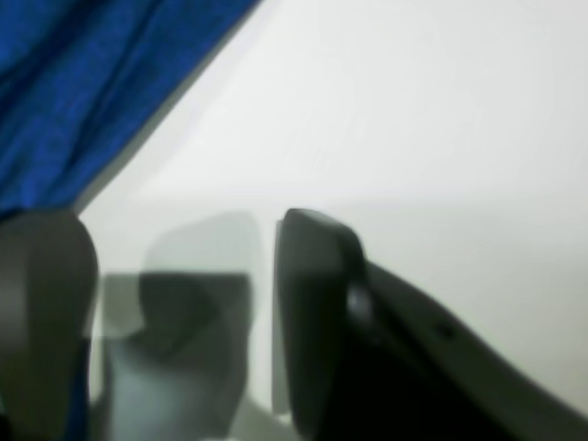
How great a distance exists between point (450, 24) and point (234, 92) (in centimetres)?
5.0

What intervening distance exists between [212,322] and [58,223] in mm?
53

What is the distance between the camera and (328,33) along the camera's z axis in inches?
5.11

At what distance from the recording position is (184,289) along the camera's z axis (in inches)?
5.15

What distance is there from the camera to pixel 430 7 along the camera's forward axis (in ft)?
0.439

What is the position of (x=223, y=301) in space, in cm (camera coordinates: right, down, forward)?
(-1.7, 2.0, 13.4)

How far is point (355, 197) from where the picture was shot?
137mm

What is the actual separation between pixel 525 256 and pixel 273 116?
72mm

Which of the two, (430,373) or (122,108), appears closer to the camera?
(430,373)

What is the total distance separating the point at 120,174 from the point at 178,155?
14 millimetres

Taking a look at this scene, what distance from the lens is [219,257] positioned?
132 mm

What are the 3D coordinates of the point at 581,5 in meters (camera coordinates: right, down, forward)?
(0.062, -0.047, 0.141)

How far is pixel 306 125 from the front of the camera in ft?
0.433

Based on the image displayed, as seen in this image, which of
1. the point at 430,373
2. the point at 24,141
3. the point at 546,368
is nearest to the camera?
the point at 430,373

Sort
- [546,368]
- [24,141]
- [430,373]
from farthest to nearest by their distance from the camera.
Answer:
[546,368], [24,141], [430,373]

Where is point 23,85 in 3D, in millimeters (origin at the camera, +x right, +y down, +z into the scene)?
(-57, -29, 113)

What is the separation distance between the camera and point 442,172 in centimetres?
14.1

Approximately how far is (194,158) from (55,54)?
3.6 centimetres

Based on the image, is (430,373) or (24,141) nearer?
(430,373)

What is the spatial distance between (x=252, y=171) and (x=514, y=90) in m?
0.063

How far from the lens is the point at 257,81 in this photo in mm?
128

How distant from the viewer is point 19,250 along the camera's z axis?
3.08 inches
